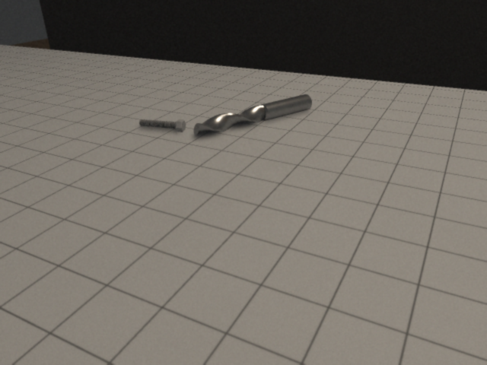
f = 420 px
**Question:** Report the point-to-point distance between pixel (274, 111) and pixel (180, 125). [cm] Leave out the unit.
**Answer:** 6.9

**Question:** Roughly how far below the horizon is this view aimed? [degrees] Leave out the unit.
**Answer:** 27

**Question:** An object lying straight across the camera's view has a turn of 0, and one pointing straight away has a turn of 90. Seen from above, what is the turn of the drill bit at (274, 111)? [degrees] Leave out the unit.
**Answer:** 35

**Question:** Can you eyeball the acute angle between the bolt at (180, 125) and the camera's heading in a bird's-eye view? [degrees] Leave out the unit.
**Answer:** 74

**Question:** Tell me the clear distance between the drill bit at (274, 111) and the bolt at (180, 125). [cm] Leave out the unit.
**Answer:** 1.0

